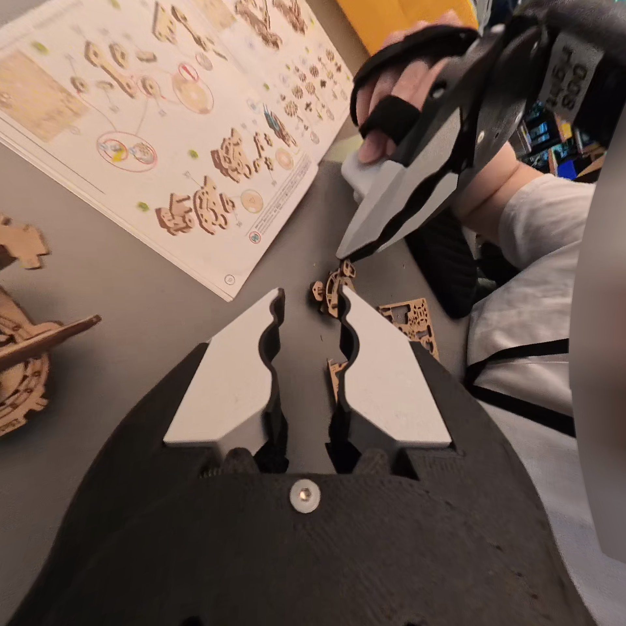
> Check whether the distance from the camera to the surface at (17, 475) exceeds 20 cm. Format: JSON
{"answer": false}
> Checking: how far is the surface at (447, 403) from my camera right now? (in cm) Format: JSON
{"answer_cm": 7.2}
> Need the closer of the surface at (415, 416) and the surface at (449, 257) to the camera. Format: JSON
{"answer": "surface at (415, 416)"}
